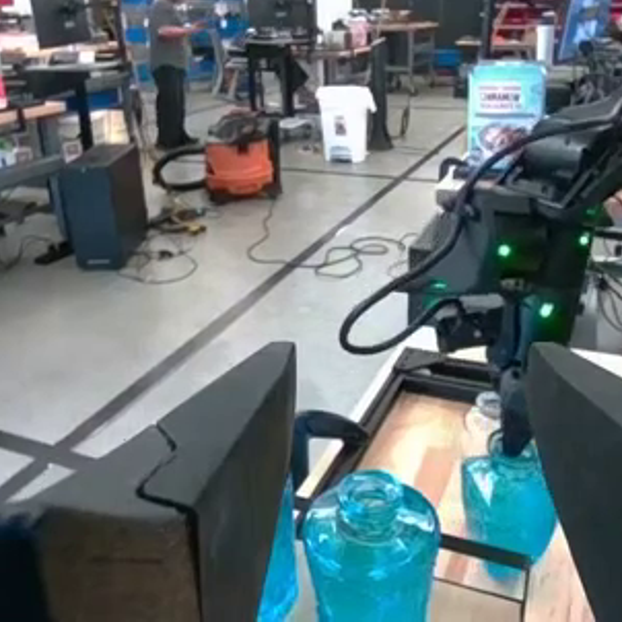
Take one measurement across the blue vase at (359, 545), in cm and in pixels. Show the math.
True size ≈ 6.6 cm
Endpoints: (305, 545), (437, 545)
Size in the image = 437 - 305 = 132 px
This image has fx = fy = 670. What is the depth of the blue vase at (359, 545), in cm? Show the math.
Depth = focal length × true size / size in the image = 670 × 6.6 / 132 = 33.5 cm
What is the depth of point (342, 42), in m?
5.639
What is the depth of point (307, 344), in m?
2.794
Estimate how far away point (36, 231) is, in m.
3.896
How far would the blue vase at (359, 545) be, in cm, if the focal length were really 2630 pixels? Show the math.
Depth = focal length × true size / size in the image = 2630 × 6.6 / 132 = 131.5 cm
